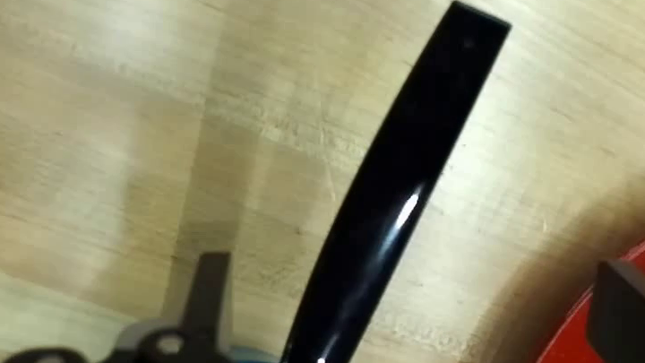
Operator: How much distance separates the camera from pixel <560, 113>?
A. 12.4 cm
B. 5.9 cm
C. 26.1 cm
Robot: C
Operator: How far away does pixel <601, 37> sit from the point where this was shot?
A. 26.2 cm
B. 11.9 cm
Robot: A
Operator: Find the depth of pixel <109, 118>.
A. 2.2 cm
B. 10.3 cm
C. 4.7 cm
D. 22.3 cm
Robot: D
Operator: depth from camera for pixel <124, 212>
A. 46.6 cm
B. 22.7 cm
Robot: B
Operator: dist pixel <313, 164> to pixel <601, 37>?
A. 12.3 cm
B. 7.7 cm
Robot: A
